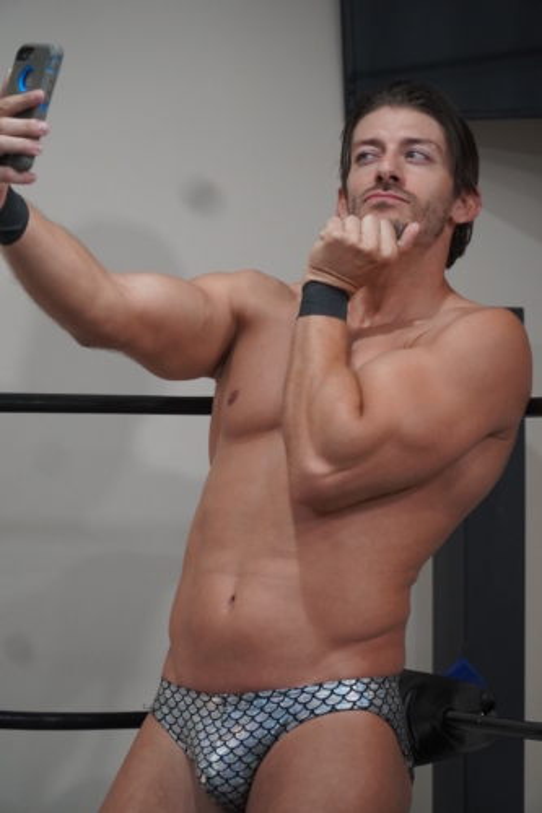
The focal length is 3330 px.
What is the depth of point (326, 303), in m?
4.058
